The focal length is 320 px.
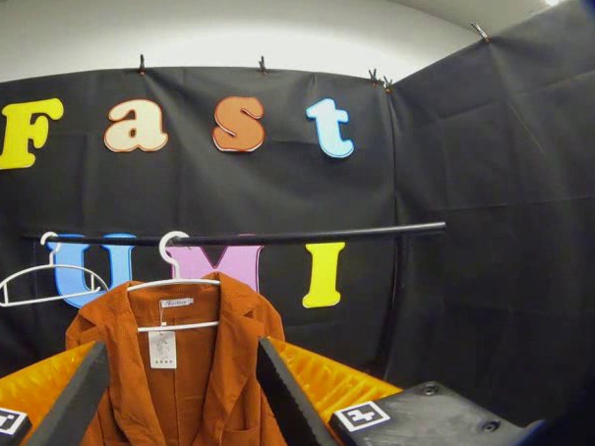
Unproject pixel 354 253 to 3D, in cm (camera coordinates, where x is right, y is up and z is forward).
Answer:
(22.8, -13.5, 121.6)

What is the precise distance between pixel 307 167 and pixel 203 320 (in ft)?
2.650

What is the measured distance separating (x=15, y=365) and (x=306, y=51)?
230.9 centimetres

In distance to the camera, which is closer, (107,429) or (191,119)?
(107,429)

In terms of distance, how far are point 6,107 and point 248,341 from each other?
4.046 feet

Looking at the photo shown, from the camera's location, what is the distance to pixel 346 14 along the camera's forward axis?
1.836m

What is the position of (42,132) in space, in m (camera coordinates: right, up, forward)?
(-0.869, 0.368, 0.790)

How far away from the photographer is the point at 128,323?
41.9 cm

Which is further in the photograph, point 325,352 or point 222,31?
point 222,31

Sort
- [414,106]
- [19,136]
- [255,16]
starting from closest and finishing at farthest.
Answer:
[19,136], [414,106], [255,16]

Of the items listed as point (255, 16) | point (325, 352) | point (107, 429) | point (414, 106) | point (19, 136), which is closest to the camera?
point (107, 429)

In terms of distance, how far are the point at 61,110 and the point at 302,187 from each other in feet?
3.158

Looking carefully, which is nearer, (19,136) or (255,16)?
(19,136)

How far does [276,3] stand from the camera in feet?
5.384

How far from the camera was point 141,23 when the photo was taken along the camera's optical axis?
4.295ft

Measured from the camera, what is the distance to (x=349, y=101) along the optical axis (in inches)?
51.60

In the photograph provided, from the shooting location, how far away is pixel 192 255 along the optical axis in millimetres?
1010

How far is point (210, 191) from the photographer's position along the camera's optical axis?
104.1cm

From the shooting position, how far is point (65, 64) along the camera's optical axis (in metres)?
1.121

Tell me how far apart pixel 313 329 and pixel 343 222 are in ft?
1.525

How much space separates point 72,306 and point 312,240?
905mm

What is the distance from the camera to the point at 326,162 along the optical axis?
1.211m

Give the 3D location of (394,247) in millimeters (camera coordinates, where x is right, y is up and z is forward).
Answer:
(426, -118, 1307)
